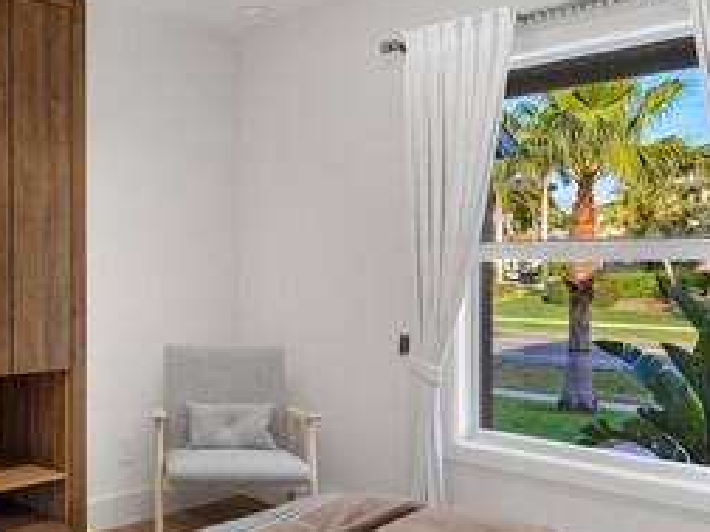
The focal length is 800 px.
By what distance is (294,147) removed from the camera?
421 centimetres

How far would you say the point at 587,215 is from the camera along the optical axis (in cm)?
357

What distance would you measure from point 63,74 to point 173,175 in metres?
0.83

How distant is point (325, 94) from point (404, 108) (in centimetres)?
50

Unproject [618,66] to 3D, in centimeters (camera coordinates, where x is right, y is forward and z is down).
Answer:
(96, 348, -78)

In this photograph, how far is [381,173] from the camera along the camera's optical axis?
12.8 ft

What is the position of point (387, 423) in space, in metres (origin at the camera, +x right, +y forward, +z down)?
(0.11, 3.86, 0.73)

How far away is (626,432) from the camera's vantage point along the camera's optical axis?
3515mm

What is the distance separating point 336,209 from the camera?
4033mm

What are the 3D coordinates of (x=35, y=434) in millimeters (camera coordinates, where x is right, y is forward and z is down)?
(-1589, 3733, 853)

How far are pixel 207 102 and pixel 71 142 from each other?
0.95 metres

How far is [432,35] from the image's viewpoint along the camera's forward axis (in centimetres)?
364

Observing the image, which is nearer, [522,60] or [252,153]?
[522,60]

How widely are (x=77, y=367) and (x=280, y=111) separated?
1.72 meters

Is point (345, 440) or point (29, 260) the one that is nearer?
point (29, 260)

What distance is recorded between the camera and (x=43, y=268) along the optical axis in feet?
11.4

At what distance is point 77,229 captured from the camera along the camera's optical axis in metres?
3.61

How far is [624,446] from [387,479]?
38.6 inches

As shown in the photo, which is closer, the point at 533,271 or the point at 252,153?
the point at 533,271

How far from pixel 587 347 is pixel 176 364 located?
181 cm

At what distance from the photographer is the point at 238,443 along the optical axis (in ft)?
12.4
